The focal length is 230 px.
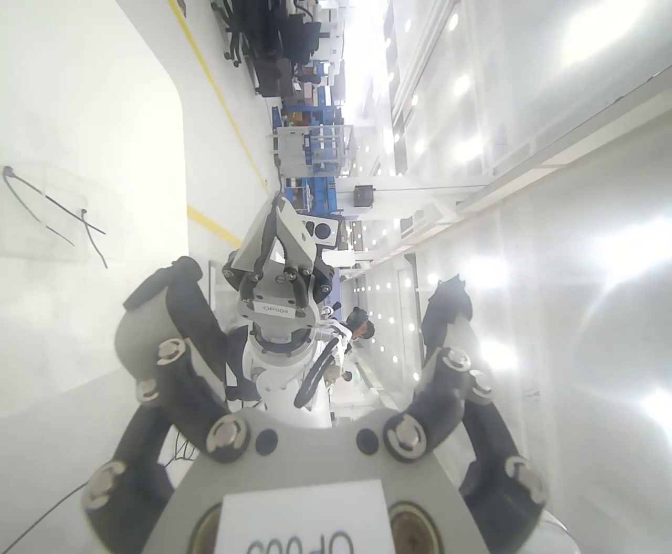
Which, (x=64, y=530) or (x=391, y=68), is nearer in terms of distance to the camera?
(x=64, y=530)

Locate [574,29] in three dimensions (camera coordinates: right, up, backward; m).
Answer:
(3.887, 3.816, -3.619)

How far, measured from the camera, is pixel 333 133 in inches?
215.70

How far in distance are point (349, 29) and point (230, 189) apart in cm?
560.8

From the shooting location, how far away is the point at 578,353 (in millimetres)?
3872

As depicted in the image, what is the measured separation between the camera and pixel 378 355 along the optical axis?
751.4cm

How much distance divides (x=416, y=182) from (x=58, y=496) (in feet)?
23.156

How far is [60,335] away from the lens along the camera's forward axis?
0.276 m

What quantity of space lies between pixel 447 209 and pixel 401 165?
7.221 ft

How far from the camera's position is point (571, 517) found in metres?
3.740

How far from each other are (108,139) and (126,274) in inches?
8.13

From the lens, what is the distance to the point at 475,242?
18.623ft

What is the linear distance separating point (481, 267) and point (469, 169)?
91.47 inches

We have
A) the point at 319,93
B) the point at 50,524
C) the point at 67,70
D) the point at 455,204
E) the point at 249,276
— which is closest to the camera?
the point at 249,276

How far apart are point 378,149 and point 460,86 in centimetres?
220.8

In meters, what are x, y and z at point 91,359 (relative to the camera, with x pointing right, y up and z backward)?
(-0.307, -0.111, -0.309)

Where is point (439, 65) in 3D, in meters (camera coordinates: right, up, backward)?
(2.902, 5.220, -5.830)

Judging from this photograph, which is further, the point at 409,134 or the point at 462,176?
the point at 409,134

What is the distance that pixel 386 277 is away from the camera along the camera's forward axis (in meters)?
7.537

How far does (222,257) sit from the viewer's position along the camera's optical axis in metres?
2.369

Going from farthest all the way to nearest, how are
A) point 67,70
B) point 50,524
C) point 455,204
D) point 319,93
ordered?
point 455,204 → point 319,93 → point 50,524 → point 67,70

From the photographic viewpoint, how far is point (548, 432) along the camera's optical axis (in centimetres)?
407.7

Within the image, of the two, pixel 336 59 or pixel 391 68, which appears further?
pixel 391 68
